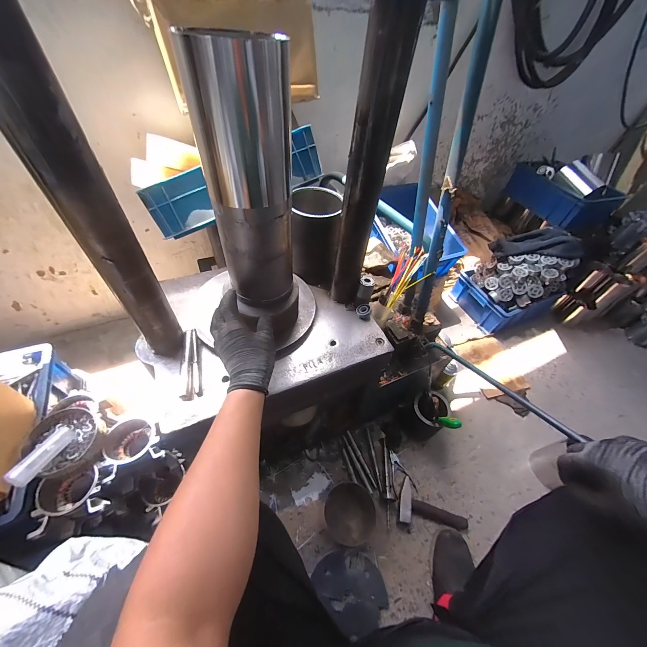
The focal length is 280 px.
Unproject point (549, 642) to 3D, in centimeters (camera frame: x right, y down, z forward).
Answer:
(28.9, 40.7, 35.4)

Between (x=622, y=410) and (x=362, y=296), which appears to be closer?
(x=362, y=296)

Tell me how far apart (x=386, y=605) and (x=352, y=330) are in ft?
2.178

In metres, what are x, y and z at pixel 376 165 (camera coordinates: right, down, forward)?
(0.085, -0.252, 0.442)

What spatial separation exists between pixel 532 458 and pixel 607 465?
2.444 feet

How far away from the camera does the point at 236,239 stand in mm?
416

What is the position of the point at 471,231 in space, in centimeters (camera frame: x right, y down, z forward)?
(74.3, -46.4, 139.0)

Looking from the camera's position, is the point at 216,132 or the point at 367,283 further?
the point at 367,283

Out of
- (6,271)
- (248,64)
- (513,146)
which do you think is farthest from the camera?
(513,146)

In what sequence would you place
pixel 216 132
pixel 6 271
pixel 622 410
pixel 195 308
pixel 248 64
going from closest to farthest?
pixel 248 64
pixel 216 132
pixel 195 308
pixel 6 271
pixel 622 410

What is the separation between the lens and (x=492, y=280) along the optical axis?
115.4 cm

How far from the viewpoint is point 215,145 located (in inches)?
13.17

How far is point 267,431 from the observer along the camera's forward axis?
0.837 m

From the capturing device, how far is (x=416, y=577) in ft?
2.277

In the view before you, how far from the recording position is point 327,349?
1.898 ft

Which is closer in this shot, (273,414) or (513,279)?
(273,414)

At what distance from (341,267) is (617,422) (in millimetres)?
1196

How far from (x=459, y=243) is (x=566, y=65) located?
95.2 cm

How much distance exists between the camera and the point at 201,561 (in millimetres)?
264

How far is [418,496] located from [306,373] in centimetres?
57.8

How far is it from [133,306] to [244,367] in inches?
8.16

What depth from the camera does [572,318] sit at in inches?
49.04

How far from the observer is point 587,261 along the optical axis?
1188 mm
